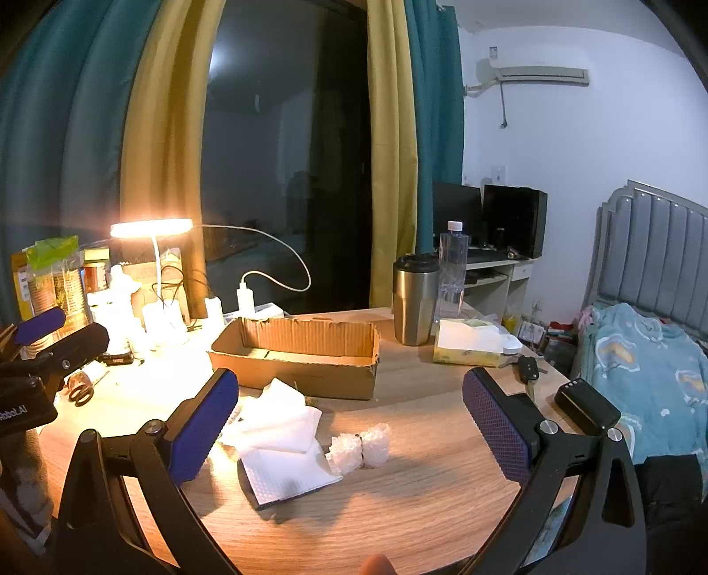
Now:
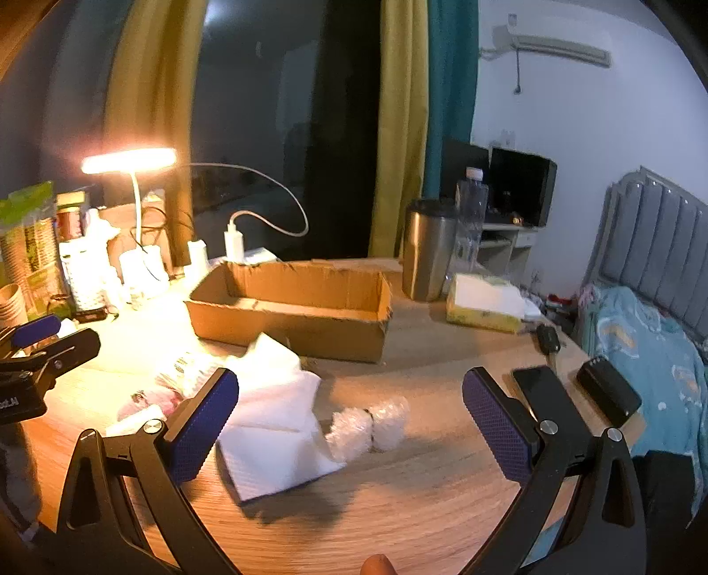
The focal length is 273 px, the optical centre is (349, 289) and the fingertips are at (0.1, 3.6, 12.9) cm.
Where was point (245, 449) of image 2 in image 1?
[262, 465]
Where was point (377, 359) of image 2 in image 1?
[369, 396]
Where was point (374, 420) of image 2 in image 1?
[363, 441]
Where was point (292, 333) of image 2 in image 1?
[299, 378]
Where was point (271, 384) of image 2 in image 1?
[282, 417]
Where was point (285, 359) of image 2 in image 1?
[293, 398]
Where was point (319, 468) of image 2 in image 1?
[321, 480]
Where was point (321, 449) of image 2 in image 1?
[322, 465]
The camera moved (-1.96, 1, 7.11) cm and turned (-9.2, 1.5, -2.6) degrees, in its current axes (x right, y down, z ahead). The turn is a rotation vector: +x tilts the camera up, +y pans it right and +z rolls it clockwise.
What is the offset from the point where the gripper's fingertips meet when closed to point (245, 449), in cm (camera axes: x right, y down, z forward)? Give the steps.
Match in image 1: (262, 465)
Lens distortion: too large to triangulate
Depth by eye ≈ 18.3 cm
Right of the camera ≈ -8.5 cm
Down from the camera ≈ 13.0 cm
From the fingertips = (right, down, depth) - fingertips = (-8.5, 13.0, 18.3) - (0.1, 3.6, 12.9) = (-8.6, 9.4, 5.4) cm
Between the fingers? no
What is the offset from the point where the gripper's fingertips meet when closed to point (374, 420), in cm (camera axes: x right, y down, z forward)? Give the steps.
Match in image 1: (363, 441)
Lens distortion: too large to triangulate
Depth by eye ≈ 20.3 cm
Right of the camera ≈ 2.0 cm
Down from the camera ≈ 10.6 cm
From the fingertips = (right, down, depth) - fingertips = (2.0, 10.6, 20.3) - (0.1, 3.6, 12.9) = (1.9, 7.0, 7.4) cm
Between the fingers? no
